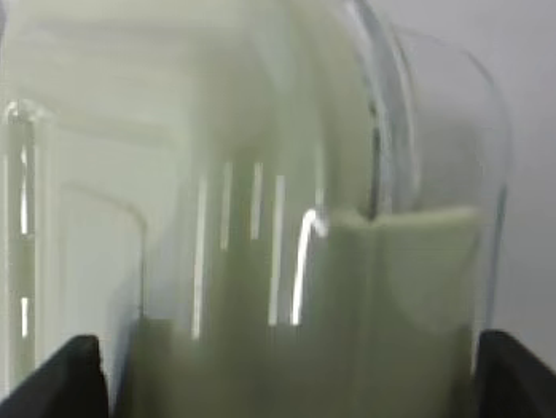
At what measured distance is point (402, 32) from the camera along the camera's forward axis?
0.149 m

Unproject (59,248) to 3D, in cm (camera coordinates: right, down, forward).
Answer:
(-3.6, 0.7, 13.1)

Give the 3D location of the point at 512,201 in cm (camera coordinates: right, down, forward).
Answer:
(4.0, -0.1, 13.3)

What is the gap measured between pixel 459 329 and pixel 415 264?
0.55 inches

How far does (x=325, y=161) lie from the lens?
0.089 m

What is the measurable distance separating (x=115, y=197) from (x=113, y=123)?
1.1 cm

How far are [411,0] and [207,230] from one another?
0.245ft

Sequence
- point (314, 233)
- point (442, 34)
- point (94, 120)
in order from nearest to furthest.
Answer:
1. point (314, 233)
2. point (94, 120)
3. point (442, 34)

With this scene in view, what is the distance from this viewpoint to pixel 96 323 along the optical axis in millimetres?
122

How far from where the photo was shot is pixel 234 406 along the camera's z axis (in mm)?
96

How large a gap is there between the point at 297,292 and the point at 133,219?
0.030m

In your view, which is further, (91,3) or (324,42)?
(91,3)

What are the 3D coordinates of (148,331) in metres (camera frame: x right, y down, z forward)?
(-0.018, 0.017, 0.107)

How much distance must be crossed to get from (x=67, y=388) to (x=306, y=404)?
0.030m

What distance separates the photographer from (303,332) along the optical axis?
92 mm

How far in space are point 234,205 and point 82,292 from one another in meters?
0.044

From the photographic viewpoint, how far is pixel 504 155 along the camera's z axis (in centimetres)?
13.4

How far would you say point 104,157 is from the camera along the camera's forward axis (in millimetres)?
114

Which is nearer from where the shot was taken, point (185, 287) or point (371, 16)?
point (185, 287)

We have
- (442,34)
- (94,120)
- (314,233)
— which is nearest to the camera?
(314,233)

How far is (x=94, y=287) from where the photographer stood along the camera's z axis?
12.1cm

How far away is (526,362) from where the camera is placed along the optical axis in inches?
4.10

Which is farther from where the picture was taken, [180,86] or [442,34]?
[442,34]
